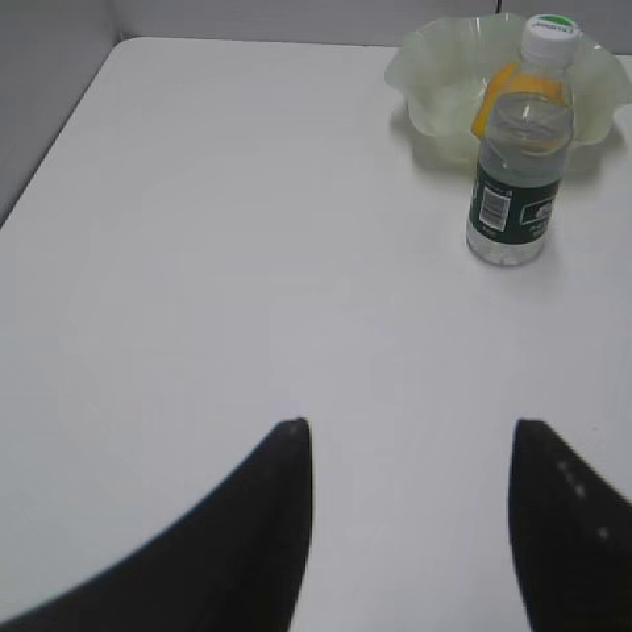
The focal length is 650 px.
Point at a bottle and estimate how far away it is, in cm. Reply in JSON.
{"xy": [528, 134], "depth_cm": 40.0}
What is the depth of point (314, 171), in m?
0.55
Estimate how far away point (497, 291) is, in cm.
46.3
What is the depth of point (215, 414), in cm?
39.0
